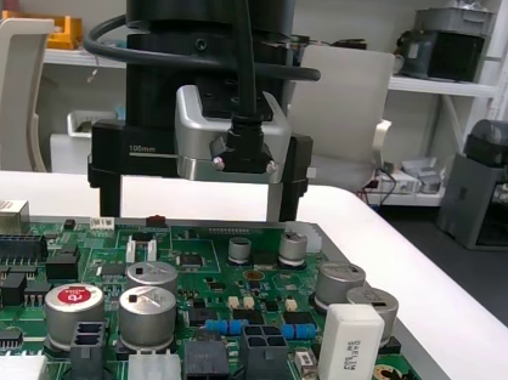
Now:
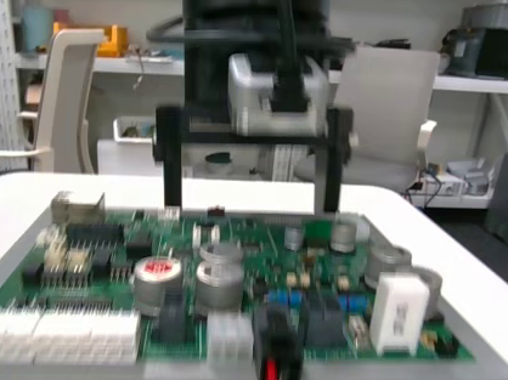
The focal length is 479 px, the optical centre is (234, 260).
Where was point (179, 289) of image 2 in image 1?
[97, 322]
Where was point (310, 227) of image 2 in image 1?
[258, 238]
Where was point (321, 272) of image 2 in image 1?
[267, 291]
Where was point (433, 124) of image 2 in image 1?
[388, 124]
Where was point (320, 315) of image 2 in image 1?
[261, 352]
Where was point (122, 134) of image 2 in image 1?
[76, 128]
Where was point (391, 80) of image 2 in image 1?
[348, 80]
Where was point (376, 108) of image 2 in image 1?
[333, 107]
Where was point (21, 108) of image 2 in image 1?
out of view
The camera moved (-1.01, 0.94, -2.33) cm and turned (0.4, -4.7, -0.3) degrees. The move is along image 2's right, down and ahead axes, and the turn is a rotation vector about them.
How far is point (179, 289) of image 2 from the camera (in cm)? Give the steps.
Match in image 1: (97, 322)
Lens distortion: small
Corrected for the turn = (97, 322) rotated by (-0.4, 4.7, 0.3) degrees = (138, 324)
Shift in x = 138 - 179 = -41 px
Pixels from centre = 138 - 234 = -96 px
Depth = (focal length * move right - pixels from centre * move ahead) / shift = (479 * (-1.01) - (-96) * (-2.33)) / (-41) = (-483.79 - 223.68) / (-41) = -707.47 / (-41) = 17.3 cm
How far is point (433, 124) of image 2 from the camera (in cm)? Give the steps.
Match in image 1: (388, 124)
Lens distortion: small
Corrected for the turn = (388, 124) rotated by (-0.4, 4.7, 0.3) degrees = (433, 124)
Shift in x = 433 - 433 = 0 px, too small to triangulate
Estimated depth ~ 196.8 cm
